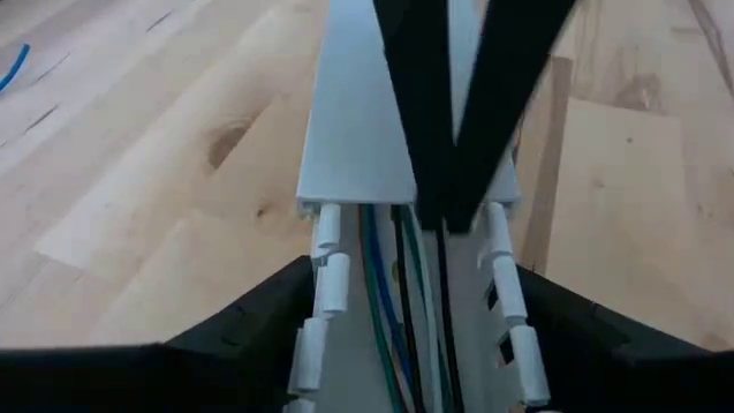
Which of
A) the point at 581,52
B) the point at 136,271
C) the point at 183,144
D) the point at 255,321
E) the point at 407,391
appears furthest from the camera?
the point at 581,52

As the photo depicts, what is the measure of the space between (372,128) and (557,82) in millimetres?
121

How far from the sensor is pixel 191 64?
194mm

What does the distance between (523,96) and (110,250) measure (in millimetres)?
141

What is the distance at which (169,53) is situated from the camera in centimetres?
20.0

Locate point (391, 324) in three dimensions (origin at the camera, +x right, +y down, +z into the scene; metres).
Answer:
(0.007, 0.035, 0.109)

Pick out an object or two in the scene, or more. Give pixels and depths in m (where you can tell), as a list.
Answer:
- channel (473,297)
- flat white cover (367,114): 0.104 m
- cables (393,315)

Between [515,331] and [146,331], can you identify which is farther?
[146,331]

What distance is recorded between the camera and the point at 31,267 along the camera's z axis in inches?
5.11

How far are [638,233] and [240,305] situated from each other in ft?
0.44

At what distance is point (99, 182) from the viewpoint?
151mm

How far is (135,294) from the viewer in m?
0.12

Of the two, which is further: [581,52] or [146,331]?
[581,52]

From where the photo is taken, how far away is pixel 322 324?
0.08 meters

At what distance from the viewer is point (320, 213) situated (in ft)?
0.31

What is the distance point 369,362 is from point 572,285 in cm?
7.0

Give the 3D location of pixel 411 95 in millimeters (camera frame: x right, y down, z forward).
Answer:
(9, -23, 77)

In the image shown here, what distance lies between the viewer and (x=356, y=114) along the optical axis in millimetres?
104
